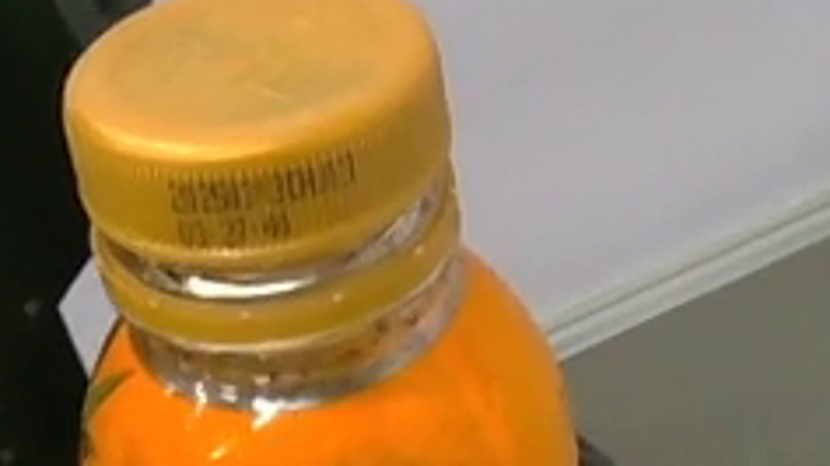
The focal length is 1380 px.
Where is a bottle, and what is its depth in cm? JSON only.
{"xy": [330, 439], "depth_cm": 14.5}
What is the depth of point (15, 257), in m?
0.196
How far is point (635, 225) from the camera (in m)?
0.878
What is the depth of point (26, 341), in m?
0.199
